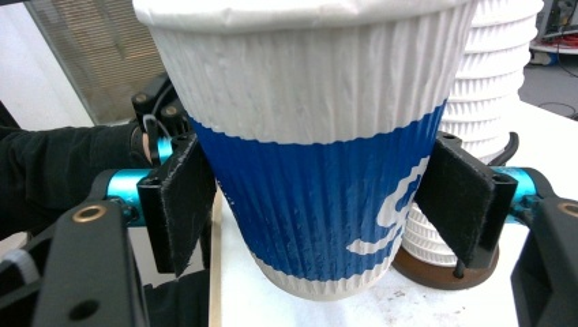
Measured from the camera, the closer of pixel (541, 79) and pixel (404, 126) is pixel (404, 126).
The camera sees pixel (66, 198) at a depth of 13 in.
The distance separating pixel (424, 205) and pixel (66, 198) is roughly 14 in.
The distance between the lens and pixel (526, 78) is 86 in.
